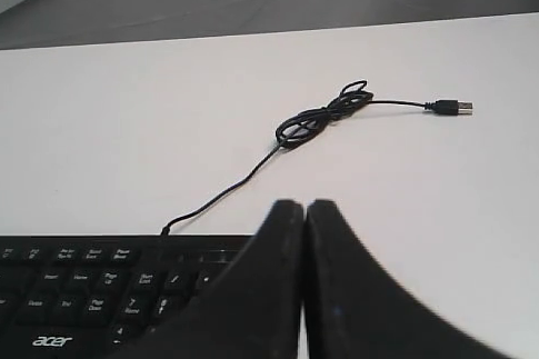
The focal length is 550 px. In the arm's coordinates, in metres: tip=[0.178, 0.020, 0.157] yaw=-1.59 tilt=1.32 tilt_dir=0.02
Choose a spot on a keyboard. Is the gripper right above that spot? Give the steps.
Keyboard: at (37, 306)
Spot straight below the gripper: below the image
Error right in the image ≈ -0.173 m
Error up in the image ≈ 0.124 m
Image right, in the arm's axes = (cos(yaw), sin(yaw)) = (cos(-1.59), sin(-1.59)) = (-0.019, -1.000)
Image up, in the arm's axes = (-sin(yaw), cos(yaw)) = (1.000, -0.019)
Move = error right × image right + error up × image up = -0.173 × (-0.019, -1.000) + 0.124 × (1.000, -0.019) = (0.127, 0.171) m
New position = tip + move = (0.178, 0.020) + (0.127, 0.171) = (0.305, 0.191) m
Length of the move = √(0.127² + 0.171²) = 0.213 m
Lined up (within 0.02 m)? 0.213 ≥ 0.02, so no
